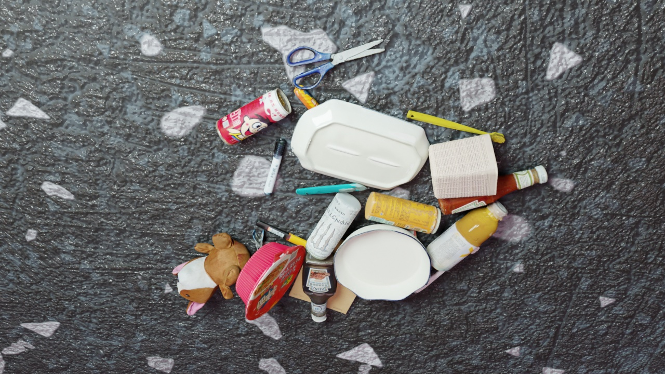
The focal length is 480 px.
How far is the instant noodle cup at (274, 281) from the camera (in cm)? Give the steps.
Edge pixels: (301, 246), (246, 318)
Actual size ≈ 19.6 cm
Apparent size = √((301 − 246)² + (318 − 246)²) = 91 px
Depth = focal length × actual size ÷ apparent size = 480 × 19.6 ÷ 91 = 103.4 cm
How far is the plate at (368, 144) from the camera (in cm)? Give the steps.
Edge pixels: (295, 125), (425, 162)
Actual size ≈ 25.1 cm
Apparent size = √((425 − 295)² + (162 − 125)²) = 135 px
Depth = focal length × actual size ÷ apparent size = 480 × 25.1 ÷ 135 = 89.2 cm
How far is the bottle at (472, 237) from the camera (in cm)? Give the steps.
Edge pixels: (431, 265), (503, 206)
Actual size ≈ 19.3 cm
Apparent size = √((503 − 431)² + (265 − 206)²) = 93 px
Depth = focal length × actual size ÷ apparent size = 480 × 19.3 ÷ 93 = 99.6 cm
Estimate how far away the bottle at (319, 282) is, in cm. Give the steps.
Edge pixels: (321, 259), (316, 322)
Actual size ≈ 14.4 cm
Apparent size = √((321 − 316)² + (322 − 259)²) = 63 px
Depth = focal length × actual size ÷ apparent size = 480 × 14.4 ÷ 63 = 109.7 cm
